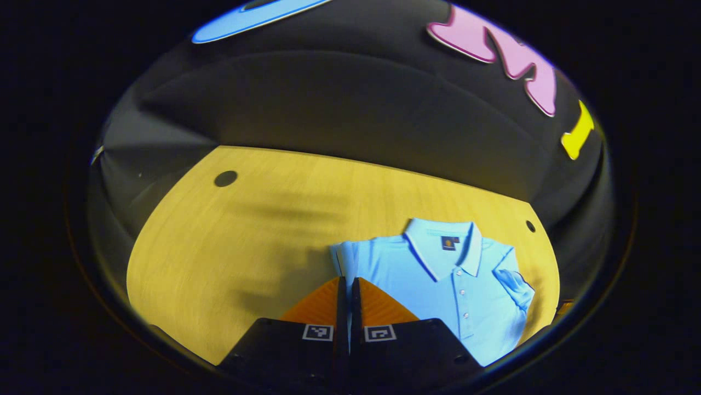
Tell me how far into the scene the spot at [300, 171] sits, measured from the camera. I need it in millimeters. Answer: Approximately 344 mm.
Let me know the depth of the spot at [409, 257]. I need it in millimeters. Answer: About 229 mm.
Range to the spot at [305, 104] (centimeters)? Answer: The depth is 24.2 cm.
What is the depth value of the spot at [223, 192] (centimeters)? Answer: The camera is 26.8 cm from the spot at [223, 192].
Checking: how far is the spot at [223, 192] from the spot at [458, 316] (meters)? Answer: ~0.451 m
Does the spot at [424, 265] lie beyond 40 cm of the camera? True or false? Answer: False
